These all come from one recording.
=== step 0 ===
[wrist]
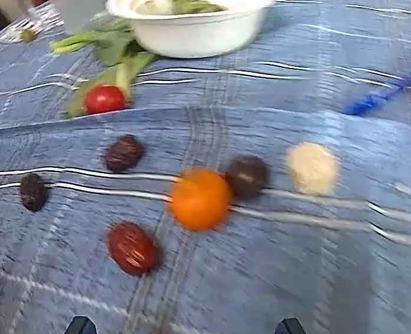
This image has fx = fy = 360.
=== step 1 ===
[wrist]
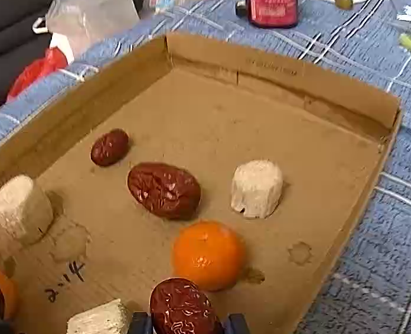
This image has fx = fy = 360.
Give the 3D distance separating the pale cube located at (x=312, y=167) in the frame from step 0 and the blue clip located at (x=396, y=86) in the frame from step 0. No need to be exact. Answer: The distance is about 12 cm.
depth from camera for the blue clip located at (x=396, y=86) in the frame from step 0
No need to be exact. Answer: Approximately 24 cm.
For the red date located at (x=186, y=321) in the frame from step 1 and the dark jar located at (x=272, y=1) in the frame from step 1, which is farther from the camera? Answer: I think the dark jar.
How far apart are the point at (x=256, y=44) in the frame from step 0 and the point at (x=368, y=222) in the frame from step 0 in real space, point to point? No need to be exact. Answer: Best guess: 20 cm.
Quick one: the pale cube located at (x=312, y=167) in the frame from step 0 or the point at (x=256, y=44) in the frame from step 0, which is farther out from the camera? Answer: Farther: the point at (x=256, y=44) in the frame from step 0
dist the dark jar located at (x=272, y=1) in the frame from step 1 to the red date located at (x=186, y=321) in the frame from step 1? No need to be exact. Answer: ~34 cm
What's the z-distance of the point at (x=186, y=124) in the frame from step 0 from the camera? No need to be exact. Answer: Estimated at 24 cm.
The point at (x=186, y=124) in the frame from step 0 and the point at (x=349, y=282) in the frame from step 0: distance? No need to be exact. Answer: They're about 14 cm apart.
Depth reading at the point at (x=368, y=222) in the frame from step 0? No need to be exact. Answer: I'd say 17 cm.
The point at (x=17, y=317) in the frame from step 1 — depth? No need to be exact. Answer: That's 16 cm.
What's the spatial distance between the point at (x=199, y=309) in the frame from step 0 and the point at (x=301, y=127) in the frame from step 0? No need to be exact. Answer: Just about 13 cm.
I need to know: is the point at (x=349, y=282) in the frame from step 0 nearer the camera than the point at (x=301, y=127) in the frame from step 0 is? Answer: Yes
